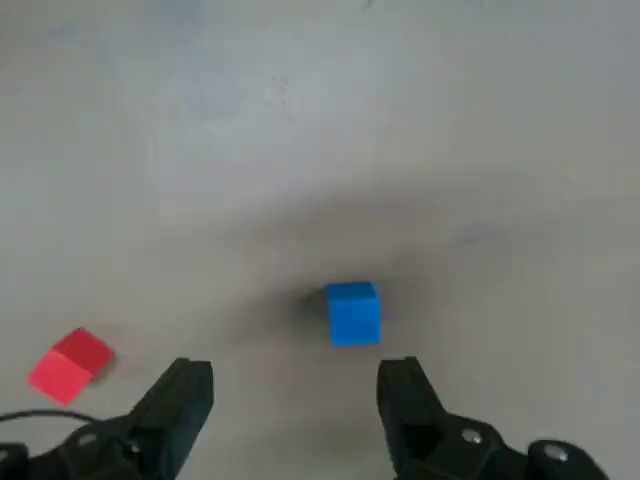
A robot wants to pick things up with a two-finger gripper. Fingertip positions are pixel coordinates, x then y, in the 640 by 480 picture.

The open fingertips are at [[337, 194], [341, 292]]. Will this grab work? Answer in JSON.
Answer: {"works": false, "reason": "finger_hits_object"}

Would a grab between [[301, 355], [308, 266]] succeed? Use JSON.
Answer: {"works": false, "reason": "slips"}

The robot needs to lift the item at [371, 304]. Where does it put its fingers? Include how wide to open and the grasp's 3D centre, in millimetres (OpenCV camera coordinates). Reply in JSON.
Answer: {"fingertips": [[313, 310], [387, 303]], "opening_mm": 58, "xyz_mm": [21, 49, 301]}

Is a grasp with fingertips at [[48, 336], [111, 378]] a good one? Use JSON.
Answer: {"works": true}

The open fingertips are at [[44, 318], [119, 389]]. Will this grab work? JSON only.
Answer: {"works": true}

